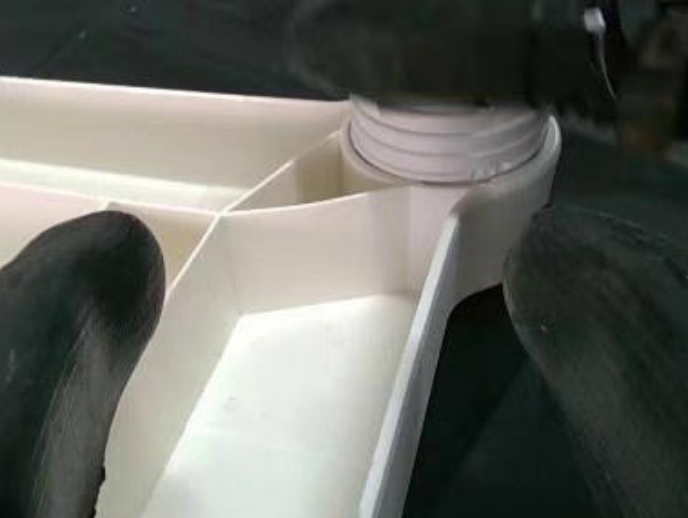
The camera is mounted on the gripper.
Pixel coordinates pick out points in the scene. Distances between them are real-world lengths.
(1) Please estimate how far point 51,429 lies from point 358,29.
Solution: Around 0.122 m.
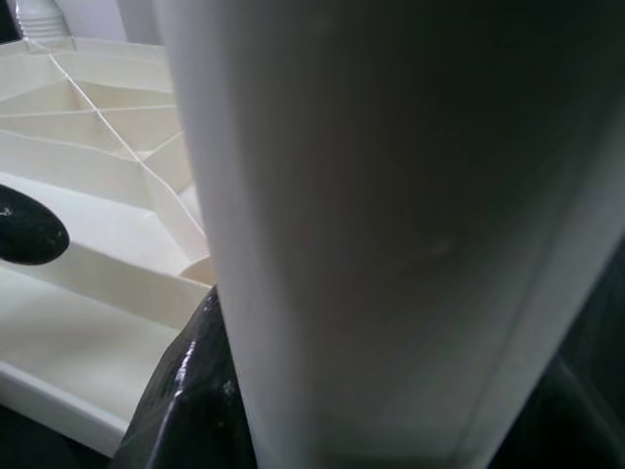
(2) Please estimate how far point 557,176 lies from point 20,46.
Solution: Around 0.565 m.
